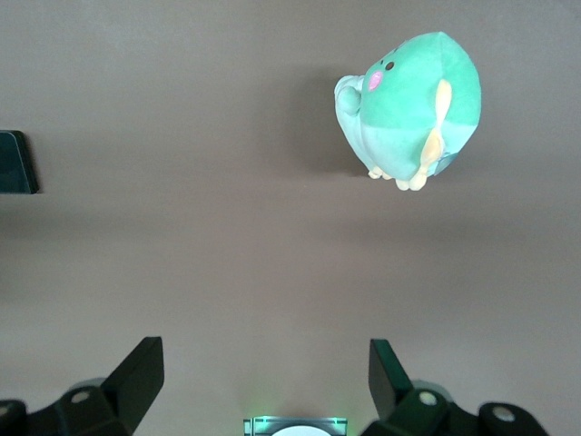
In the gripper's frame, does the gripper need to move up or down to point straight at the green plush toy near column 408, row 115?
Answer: up
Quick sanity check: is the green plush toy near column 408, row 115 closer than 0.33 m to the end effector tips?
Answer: yes
